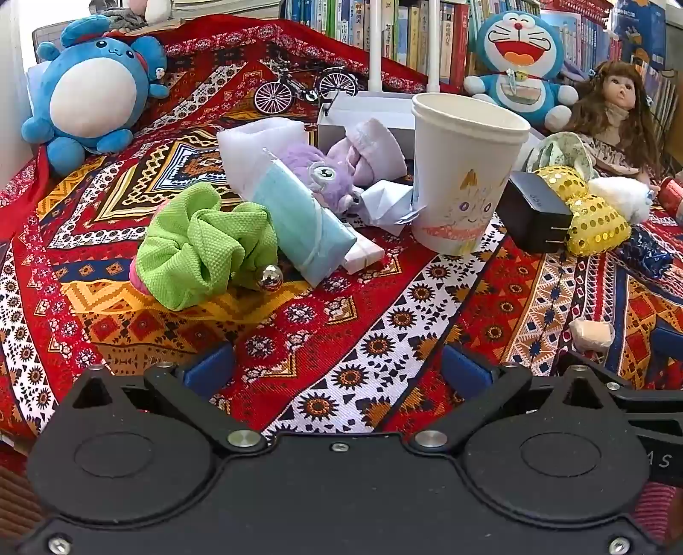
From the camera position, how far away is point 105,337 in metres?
0.147

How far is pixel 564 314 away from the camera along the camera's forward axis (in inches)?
6.56

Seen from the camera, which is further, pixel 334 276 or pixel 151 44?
pixel 151 44

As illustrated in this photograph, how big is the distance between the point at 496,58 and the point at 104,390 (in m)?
0.662

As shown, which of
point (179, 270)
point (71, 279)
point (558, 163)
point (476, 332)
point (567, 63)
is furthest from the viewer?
point (567, 63)

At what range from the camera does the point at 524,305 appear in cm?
17.4

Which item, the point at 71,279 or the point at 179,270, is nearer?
the point at 179,270

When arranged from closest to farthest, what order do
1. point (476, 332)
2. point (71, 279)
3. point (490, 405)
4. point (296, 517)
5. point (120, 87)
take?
1. point (296, 517)
2. point (490, 405)
3. point (476, 332)
4. point (71, 279)
5. point (120, 87)

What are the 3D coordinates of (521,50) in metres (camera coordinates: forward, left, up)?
(0.392, -0.321, 0.386)

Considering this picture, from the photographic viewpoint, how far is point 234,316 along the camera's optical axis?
0.168 metres

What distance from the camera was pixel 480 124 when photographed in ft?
0.462

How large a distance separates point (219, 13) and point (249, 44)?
84 millimetres

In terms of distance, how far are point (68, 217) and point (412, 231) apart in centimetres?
34.7

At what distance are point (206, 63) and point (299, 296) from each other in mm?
489

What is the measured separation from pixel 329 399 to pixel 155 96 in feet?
1.854

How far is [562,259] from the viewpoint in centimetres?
20.9

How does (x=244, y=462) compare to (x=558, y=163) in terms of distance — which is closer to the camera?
(x=244, y=462)

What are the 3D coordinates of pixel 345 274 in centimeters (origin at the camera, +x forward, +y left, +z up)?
(19.3, -0.4, -0.3)

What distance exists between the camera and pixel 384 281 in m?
0.189

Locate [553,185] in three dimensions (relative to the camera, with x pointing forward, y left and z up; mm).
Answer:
(230, -191, 75)

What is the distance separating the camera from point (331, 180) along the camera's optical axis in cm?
21.4

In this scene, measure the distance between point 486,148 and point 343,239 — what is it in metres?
0.093

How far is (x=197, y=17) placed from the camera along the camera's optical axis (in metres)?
0.361
